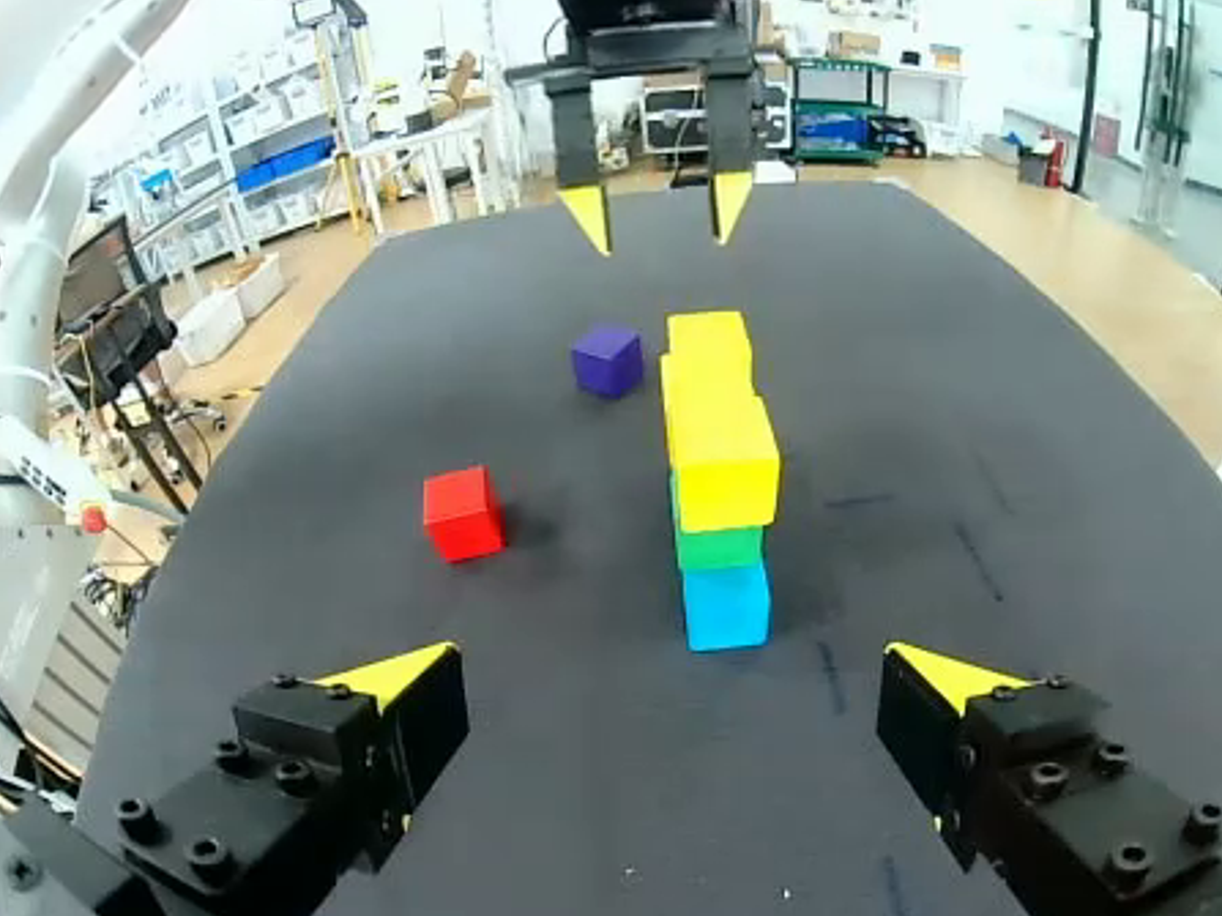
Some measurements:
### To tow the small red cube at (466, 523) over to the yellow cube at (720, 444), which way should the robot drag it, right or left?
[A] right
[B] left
A

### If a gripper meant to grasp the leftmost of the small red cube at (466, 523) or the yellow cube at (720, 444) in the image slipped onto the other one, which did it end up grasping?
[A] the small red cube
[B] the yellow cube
B

